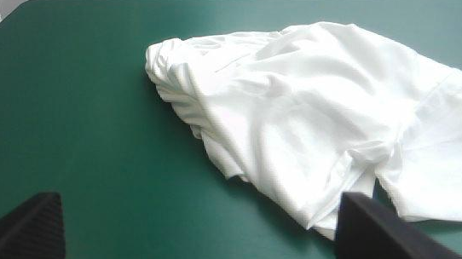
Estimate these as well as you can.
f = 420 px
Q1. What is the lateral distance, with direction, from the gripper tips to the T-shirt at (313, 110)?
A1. right: 10.3 centimeters

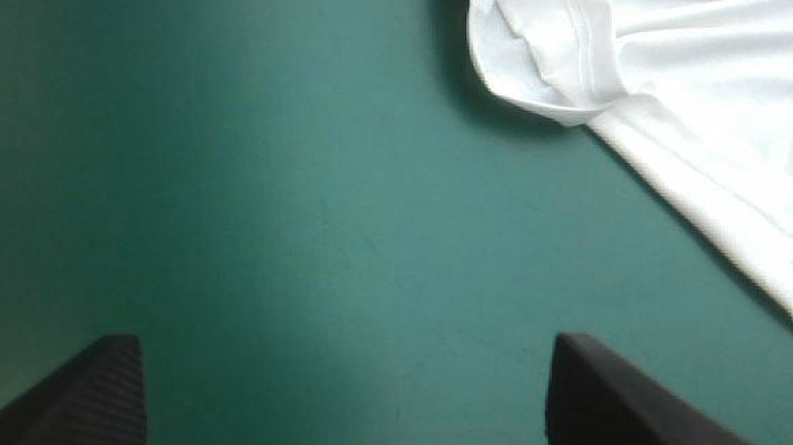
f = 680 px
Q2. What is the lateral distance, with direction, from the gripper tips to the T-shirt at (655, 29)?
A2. right: 17.7 centimeters

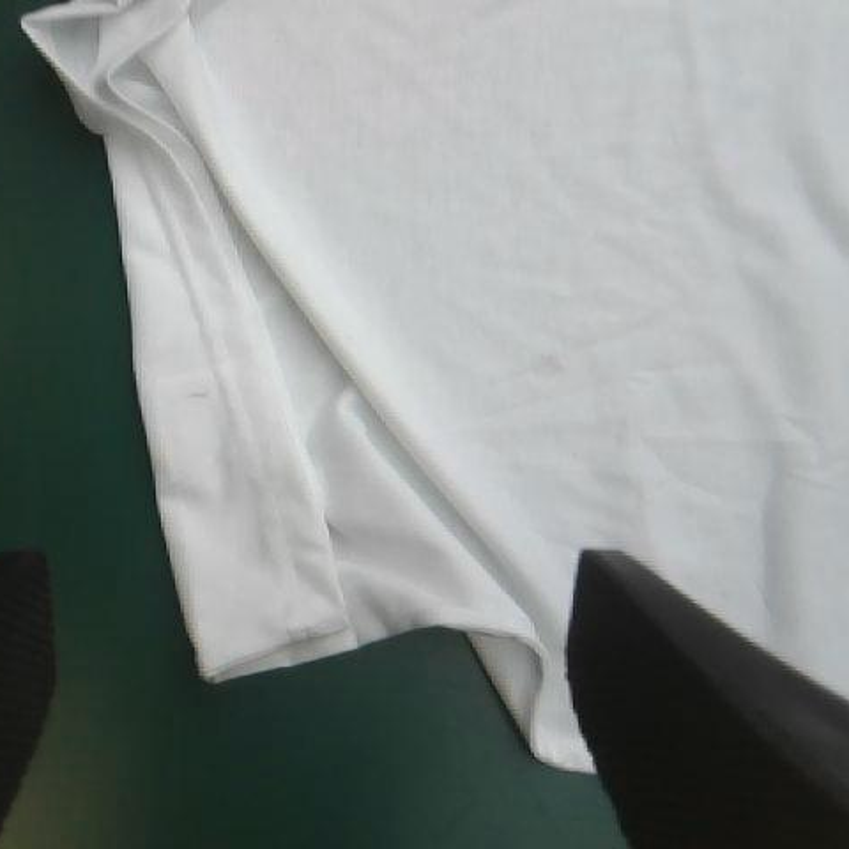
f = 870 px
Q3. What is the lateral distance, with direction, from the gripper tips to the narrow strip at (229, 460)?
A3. left: 3.2 centimeters

